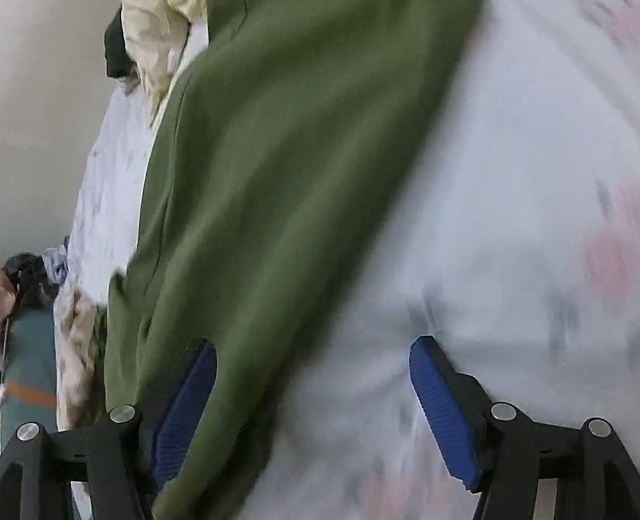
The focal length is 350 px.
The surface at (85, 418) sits 0.365 m from the camera.
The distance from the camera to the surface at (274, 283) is 0.152 m.
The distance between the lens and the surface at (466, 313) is 0.103 m.
